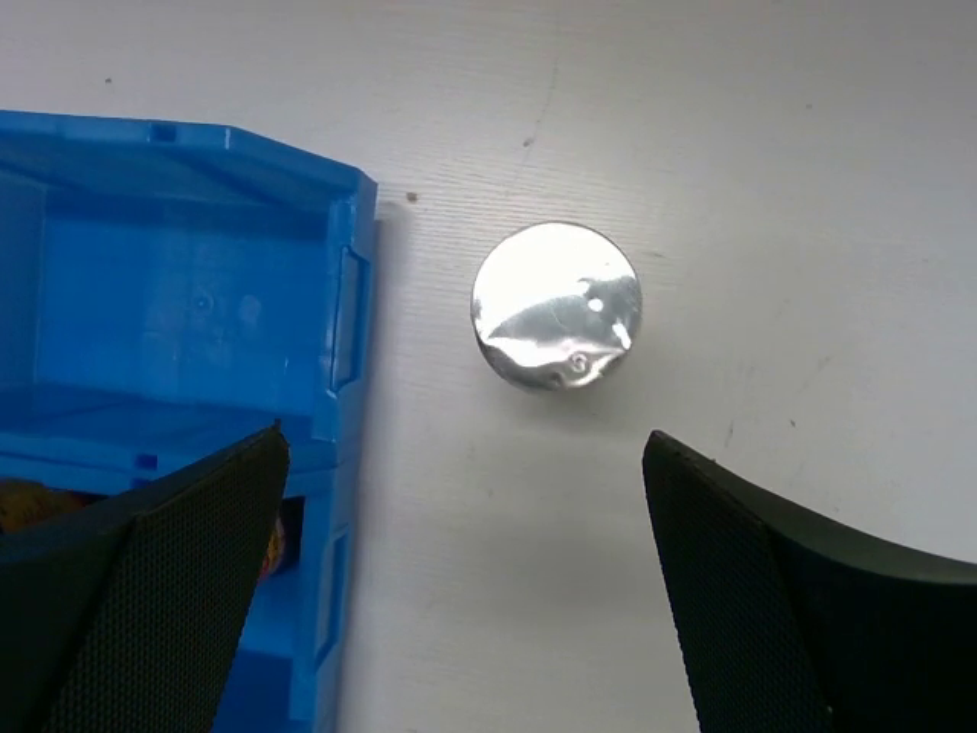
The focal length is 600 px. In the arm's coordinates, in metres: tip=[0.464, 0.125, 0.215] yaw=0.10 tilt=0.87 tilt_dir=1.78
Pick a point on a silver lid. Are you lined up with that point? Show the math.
Silver lid: at (557, 290)
Going straight down, the gripper lands at: (521, 396)
Offset right in the picture ≈ 0.023 m
Offset up in the picture ≈ 0.044 m
Picture right, in the arm's axes = (cos(yaw), sin(yaw)) = (cos(0.10), sin(0.10)) = (0.995, 0.100)
Picture up, in the arm's axes = (-sin(yaw), cos(yaw)) = (-0.100, 0.995)
Move = offset right × picture right + offset up × picture up = 0.023 × (0.995, 0.100) + 0.044 × (-0.100, 0.995) = (0.018, 0.046) m
New position = tip + move = (0.464, 0.125) + (0.018, 0.046) = (0.482, 0.171) m
Length of the move = √(0.018² + 0.046²) = 0.049 m
Lined up (within 0.02 m)? 0.049 ≥ 0.02, so no
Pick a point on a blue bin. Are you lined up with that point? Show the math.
Blue bin: at (188, 263)
Going straight down, the gripper lands at: (521, 396)
Offset right in the picture ≈ -0.206 m
Offset up in the picture ≈ 0.078 m
Picture right, in the arm's axes = (cos(yaw), sin(yaw)) = (cos(0.10), sin(0.10)) = (0.995, 0.100)
Picture up, in the arm's axes = (-sin(yaw), cos(yaw)) = (-0.100, 0.995)
Move = offset right × picture right + offset up × picture up = -0.206 × (0.995, 0.100) + 0.078 × (-0.100, 0.995) = (-0.213, 0.057) m
New position = tip + move = (0.464, 0.125) + (-0.213, 0.057) = (0.251, 0.182) m
Length of the move = √((-0.213)² + 0.057²) = 0.220 m
Lined up (within 0.02 m)? 0.220 ≥ 0.02, so no
